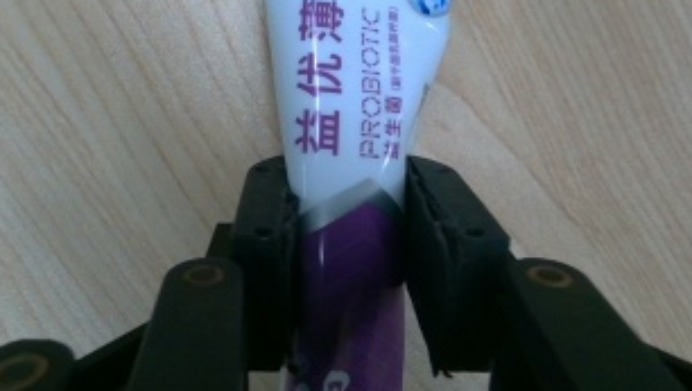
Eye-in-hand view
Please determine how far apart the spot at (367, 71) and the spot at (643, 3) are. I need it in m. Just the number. 0.084
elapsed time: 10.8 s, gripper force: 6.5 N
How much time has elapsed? The elapsed time is 10.8 seconds.
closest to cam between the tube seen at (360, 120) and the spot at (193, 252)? tube seen at (360, 120)
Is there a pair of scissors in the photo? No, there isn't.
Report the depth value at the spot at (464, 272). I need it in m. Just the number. 0.072
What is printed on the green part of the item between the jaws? The item has no green part; it is white and purple.
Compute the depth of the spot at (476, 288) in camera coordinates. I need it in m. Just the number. 0.074
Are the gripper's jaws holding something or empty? Holding something
